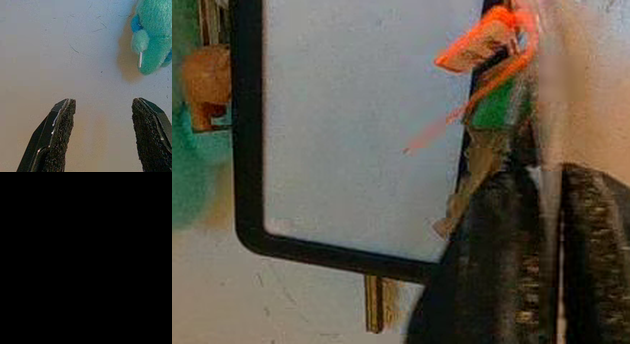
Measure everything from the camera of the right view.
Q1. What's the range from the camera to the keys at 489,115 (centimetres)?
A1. Maybe 11.1 cm.

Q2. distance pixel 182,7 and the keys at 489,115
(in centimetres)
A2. It comes to 8.3 cm.

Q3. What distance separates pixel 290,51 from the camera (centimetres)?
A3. The camera is 13.3 cm from pixel 290,51.

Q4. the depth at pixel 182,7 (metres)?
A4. About 0.147 m.

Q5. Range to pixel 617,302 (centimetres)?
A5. Around 7.0 cm.

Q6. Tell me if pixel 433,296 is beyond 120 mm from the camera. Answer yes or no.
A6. no

